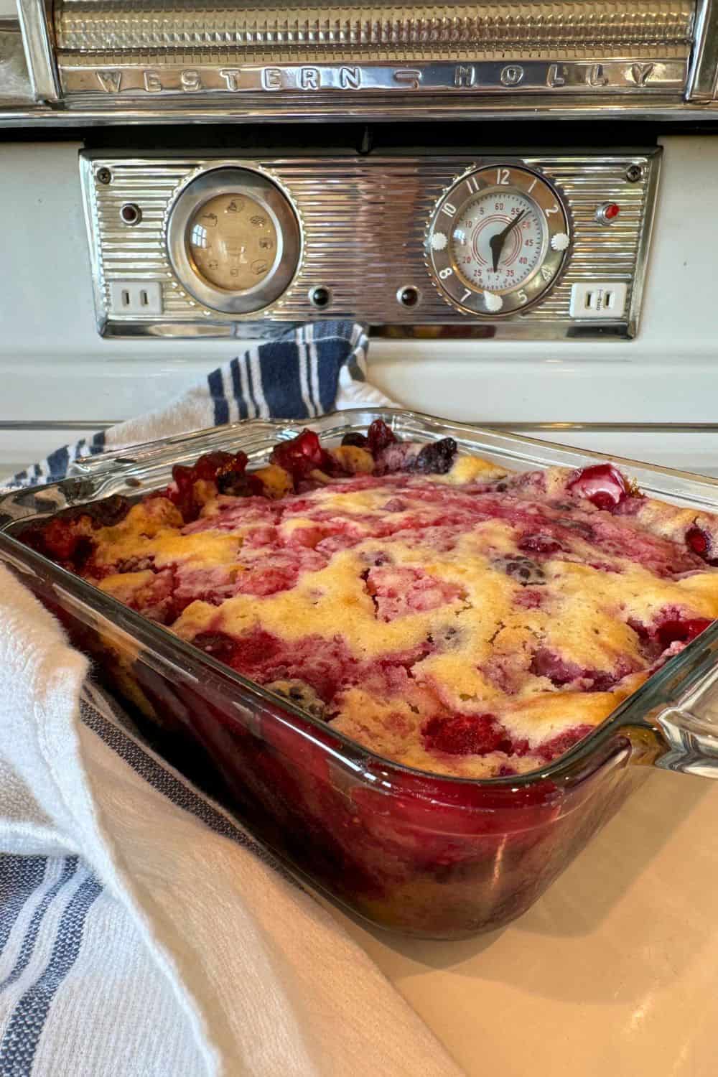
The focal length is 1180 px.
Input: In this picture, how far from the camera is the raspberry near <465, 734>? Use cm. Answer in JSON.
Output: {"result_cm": 37.8}
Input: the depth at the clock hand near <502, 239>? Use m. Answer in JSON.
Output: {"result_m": 0.614}
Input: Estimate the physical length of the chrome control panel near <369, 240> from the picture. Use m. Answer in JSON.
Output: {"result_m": 0.296}
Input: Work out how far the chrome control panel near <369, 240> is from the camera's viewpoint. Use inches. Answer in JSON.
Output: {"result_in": 24.6}
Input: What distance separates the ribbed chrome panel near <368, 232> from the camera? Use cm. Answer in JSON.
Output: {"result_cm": 62.3}
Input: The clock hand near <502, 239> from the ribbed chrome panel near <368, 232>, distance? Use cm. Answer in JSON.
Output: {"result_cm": 7.0}
